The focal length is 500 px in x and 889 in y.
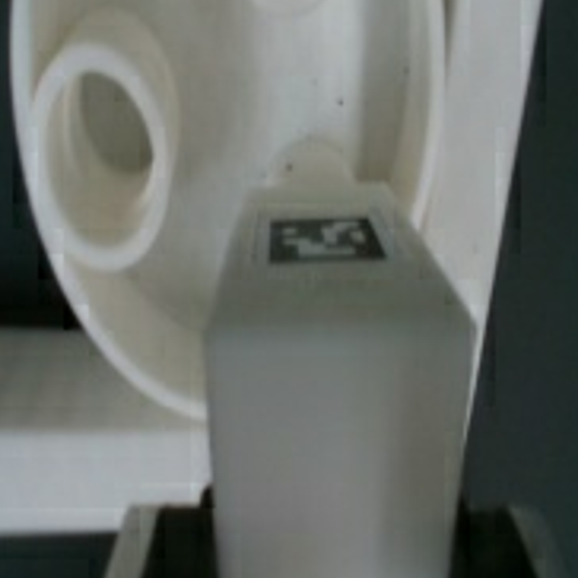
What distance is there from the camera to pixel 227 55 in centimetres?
13.8

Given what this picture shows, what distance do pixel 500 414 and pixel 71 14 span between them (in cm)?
16.1

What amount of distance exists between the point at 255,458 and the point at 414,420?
0.073ft

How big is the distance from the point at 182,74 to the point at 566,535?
18.4 centimetres

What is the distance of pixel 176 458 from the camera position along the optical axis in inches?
5.88

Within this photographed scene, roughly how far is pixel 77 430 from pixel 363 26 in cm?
10.2

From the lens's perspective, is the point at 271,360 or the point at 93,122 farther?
the point at 93,122

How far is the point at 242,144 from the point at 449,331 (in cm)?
8.9

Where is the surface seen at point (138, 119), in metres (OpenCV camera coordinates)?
(-0.042, -0.027, 0.141)

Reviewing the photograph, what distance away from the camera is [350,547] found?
0.244ft

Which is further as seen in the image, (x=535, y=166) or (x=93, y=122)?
(x=535, y=166)

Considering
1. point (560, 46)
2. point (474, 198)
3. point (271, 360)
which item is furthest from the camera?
point (560, 46)

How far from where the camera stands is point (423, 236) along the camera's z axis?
0.13m

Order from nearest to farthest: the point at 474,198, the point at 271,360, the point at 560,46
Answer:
the point at 271,360, the point at 474,198, the point at 560,46

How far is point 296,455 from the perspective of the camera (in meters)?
0.07

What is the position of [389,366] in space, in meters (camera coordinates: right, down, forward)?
(0.014, 0.006, 0.068)

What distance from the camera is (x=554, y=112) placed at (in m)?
0.16

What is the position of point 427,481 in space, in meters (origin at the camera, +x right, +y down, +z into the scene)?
(0.020, 0.016, 0.072)

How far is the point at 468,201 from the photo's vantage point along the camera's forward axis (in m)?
0.13

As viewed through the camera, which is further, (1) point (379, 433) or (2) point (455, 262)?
(2) point (455, 262)

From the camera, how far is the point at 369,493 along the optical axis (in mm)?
72

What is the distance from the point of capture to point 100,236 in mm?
125

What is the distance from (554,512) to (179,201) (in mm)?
164
